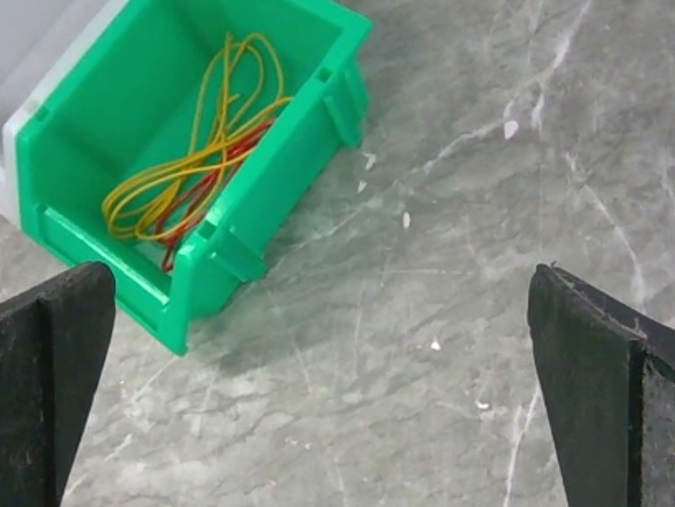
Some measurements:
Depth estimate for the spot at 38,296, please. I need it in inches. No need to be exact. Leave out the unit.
5
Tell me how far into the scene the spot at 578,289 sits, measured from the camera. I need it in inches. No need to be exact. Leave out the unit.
5
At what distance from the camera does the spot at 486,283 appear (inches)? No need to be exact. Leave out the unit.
14
